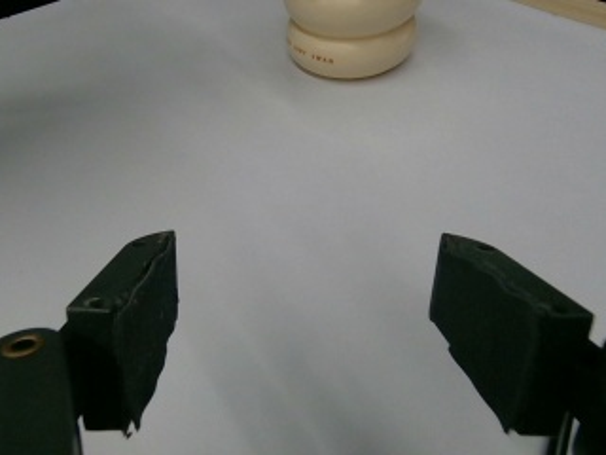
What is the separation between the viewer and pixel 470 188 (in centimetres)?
24.5

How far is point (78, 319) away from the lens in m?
0.064

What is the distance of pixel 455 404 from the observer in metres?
0.172

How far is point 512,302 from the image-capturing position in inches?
3.02

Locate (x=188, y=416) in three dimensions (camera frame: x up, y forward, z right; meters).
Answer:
(-0.080, 0.170, -0.049)

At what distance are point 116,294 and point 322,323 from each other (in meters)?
0.137

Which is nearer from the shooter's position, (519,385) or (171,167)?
(519,385)

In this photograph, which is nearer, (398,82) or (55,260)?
(55,260)

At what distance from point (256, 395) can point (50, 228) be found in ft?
0.544

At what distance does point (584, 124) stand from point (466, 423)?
0.213 metres

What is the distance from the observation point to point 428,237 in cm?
22.4

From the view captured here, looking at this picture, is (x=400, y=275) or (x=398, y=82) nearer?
(x=400, y=275)

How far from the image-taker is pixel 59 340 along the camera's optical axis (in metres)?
0.064

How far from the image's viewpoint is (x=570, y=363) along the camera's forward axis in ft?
0.236

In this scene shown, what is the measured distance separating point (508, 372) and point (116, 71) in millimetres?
378

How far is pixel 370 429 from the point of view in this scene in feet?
0.545

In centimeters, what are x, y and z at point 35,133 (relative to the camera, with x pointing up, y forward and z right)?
(7.3, 30.0, -20.8)
